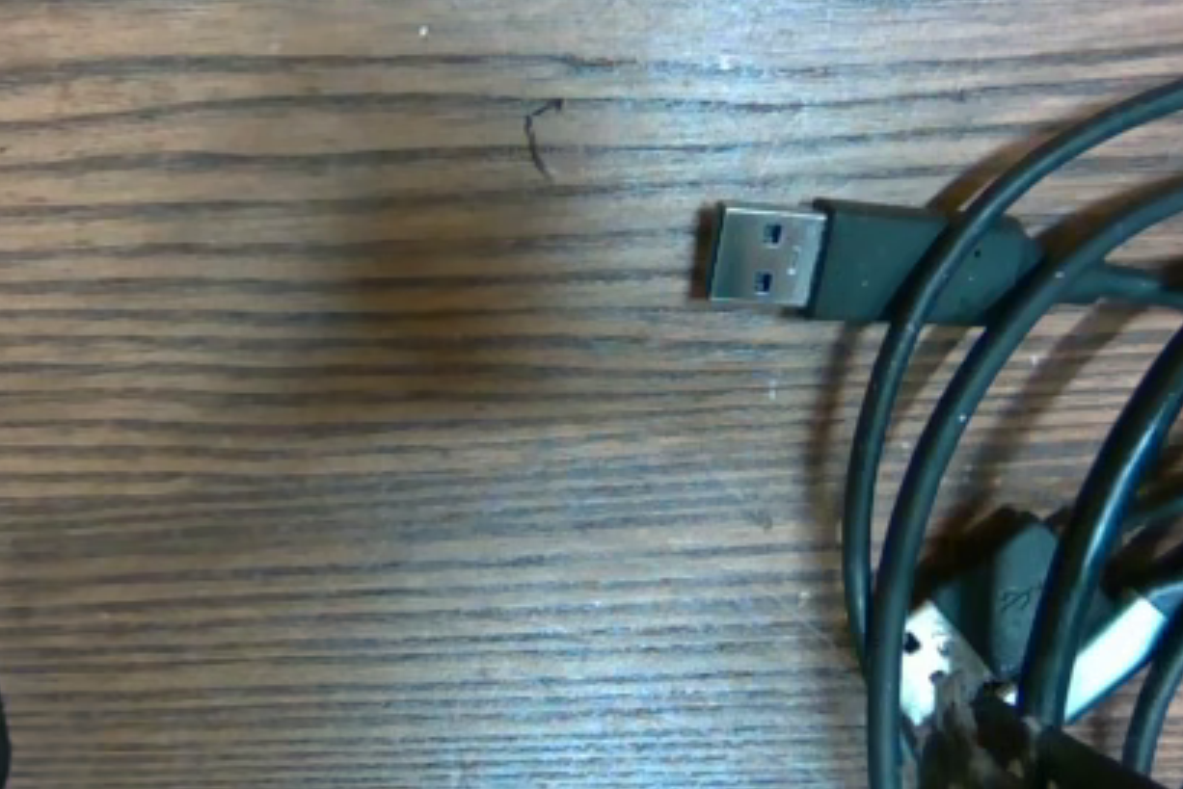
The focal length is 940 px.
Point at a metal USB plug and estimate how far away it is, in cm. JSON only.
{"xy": [767, 247], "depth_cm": 11.8}
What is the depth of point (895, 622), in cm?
11.8
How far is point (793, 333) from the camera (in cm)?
12.4
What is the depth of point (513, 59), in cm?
11.8
